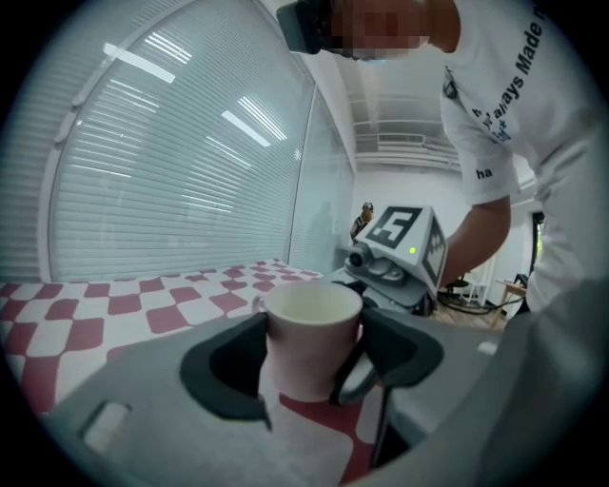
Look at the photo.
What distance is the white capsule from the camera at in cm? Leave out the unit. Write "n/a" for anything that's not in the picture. n/a
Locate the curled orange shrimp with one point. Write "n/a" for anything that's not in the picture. n/a
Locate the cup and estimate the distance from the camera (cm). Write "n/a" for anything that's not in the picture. (309, 327), 5.4 cm
